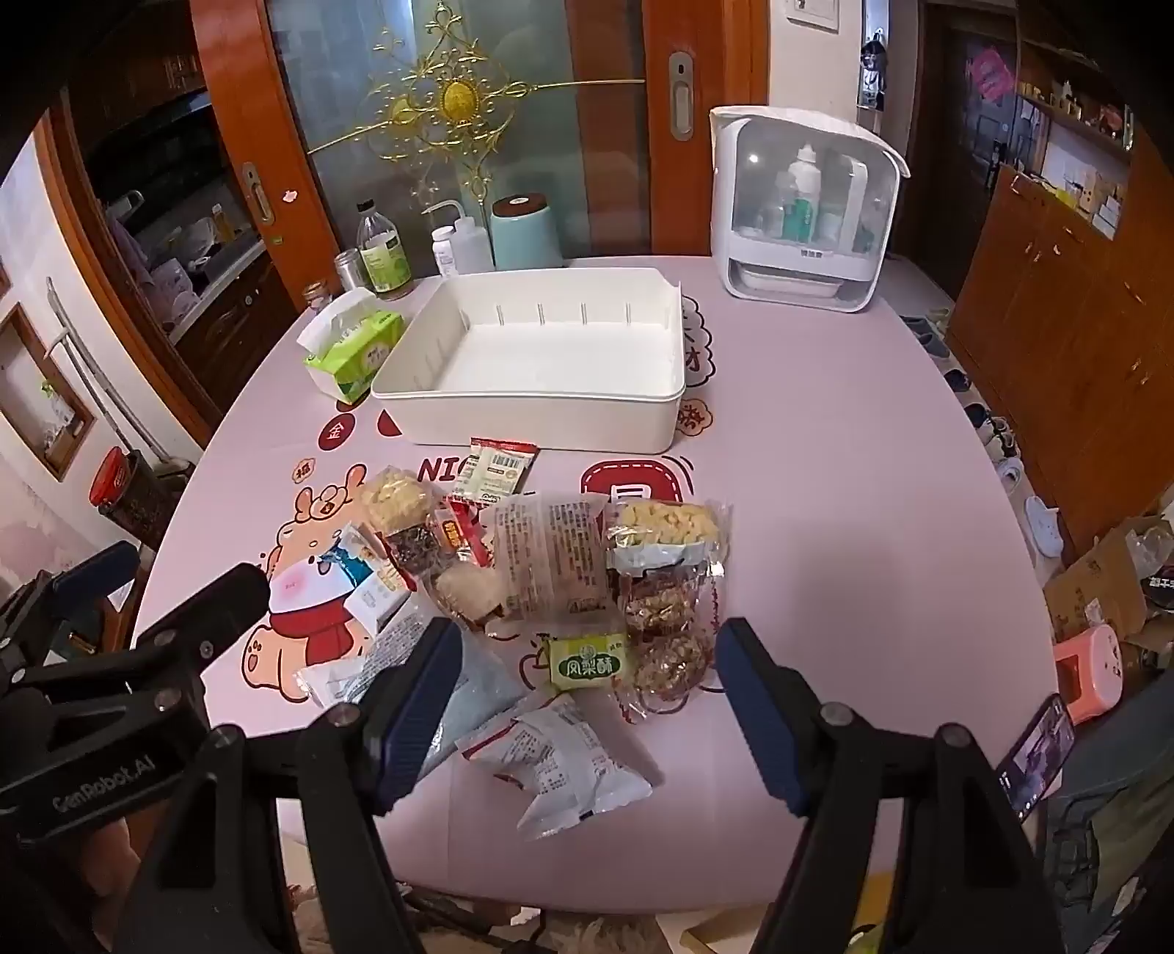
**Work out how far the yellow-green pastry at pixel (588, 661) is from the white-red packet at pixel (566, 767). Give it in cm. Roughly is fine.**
About 9 centimetres apart.

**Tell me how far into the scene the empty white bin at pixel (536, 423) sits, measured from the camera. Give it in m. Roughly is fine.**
It's about 0.42 metres away.

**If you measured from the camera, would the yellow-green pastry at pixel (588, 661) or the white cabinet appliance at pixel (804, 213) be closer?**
The yellow-green pastry is closer.

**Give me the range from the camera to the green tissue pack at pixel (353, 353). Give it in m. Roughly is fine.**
Approximately 0.50 metres.

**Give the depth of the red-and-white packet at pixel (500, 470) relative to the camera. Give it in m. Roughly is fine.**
The camera is 0.44 metres from the red-and-white packet at pixel (500, 470).

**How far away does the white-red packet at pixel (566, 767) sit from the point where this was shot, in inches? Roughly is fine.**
It's roughly 10 inches from the lens.

